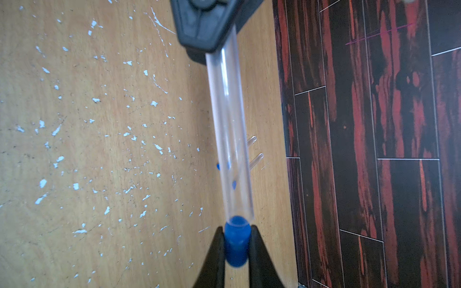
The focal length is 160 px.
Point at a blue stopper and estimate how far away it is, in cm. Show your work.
Position in the image: (237, 229)
Opposite edges: (225, 240), (248, 242)
Span in pixels = √((248 − 225)² + (242 − 240)²) = 23 px
Real span ≈ 1.2 cm
Depth = focal length × real span ÷ span in pixels = 160 × 1.2 ÷ 23 = 8.3 cm
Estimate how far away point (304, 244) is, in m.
0.62
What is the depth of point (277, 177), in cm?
58.1
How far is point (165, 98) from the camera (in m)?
0.31
